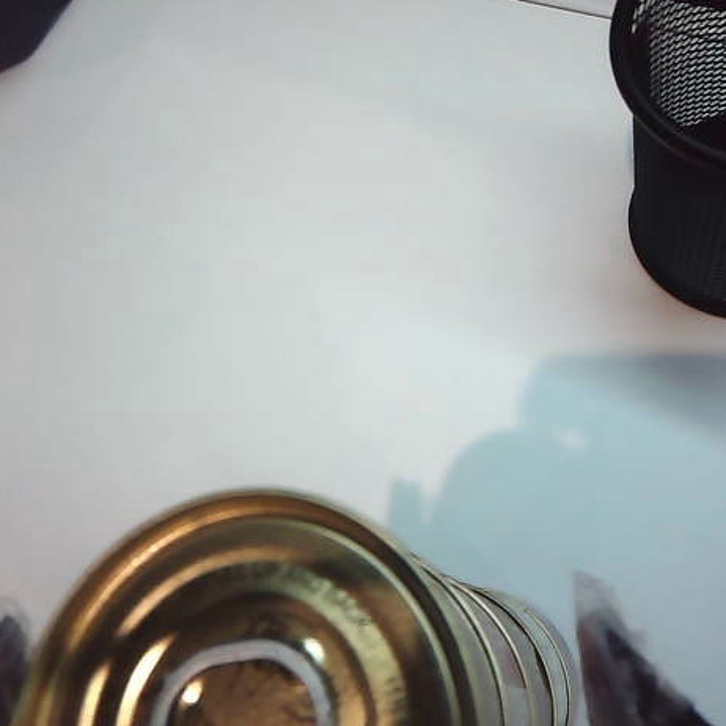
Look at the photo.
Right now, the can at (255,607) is 16 mm from the gripper tips.
